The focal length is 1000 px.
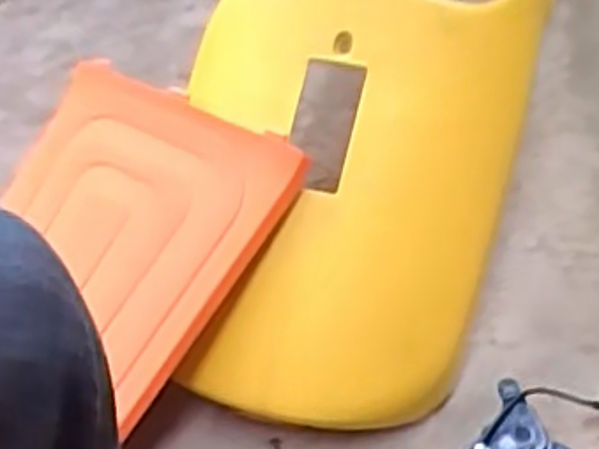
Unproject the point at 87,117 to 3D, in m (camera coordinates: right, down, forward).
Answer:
(-0.193, -0.097, 0.938)

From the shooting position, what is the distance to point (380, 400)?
2.595 ft

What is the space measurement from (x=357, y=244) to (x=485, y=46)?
20.2cm

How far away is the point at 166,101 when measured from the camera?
32.80 inches

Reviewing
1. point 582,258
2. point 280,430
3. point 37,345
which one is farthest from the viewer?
point 582,258

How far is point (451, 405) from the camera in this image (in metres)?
0.79

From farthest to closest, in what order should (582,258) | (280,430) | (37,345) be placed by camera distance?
(582,258) → (280,430) → (37,345)

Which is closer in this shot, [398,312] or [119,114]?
[398,312]

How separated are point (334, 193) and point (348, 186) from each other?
14 millimetres

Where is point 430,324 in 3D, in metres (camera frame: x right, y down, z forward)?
(0.106, 0.081, 0.806)

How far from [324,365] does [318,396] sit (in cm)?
2.6

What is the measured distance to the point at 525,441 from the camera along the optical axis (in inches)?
26.69

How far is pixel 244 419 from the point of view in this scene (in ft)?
2.59

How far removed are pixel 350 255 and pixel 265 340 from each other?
0.10 m

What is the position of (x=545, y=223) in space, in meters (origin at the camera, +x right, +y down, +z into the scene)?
(0.220, -0.001, 0.892)

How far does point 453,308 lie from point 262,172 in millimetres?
192

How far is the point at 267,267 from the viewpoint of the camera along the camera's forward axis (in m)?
0.80

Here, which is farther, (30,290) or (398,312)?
(398,312)

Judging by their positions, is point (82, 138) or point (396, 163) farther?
point (82, 138)

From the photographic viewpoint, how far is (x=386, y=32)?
0.80 m

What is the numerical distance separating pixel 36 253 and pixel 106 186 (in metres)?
0.52

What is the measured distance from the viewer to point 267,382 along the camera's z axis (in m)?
0.79

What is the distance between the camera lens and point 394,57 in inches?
32.27
